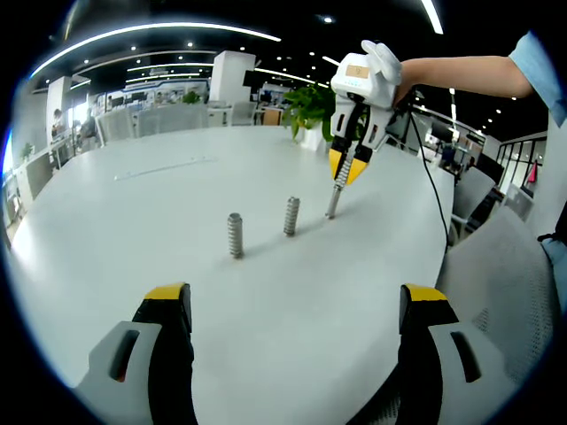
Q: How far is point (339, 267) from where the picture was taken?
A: 21.9 cm.
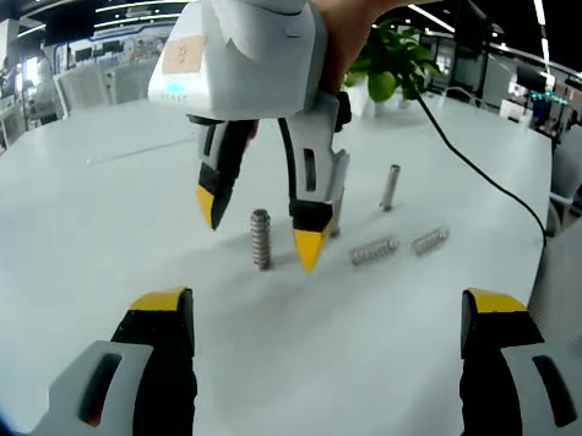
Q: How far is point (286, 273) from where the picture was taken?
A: 22.4 cm.
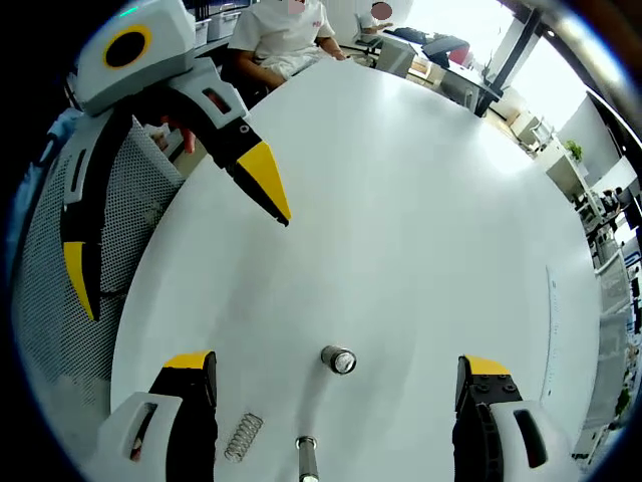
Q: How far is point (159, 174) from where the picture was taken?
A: 17.1 cm.
